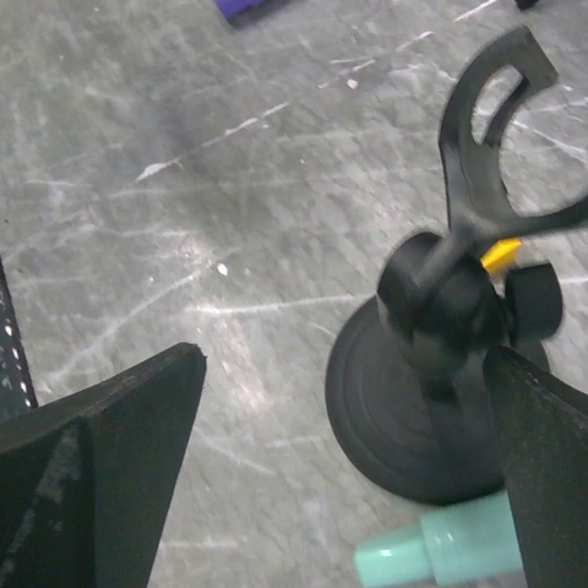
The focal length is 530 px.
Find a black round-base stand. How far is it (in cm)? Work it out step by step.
Location: (439, 471)
Endpoints: (333, 346), (468, 499)
Span in pixels = √((468 - 333)² + (499 - 346)²) = 204 px
True span ≈ 9.9 cm
Depth = focal length × true span / span in pixels = 530 × 9.9 / 204 = 25.7 cm
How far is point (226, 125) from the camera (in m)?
0.343
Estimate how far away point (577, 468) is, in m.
0.086
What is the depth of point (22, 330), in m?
0.327
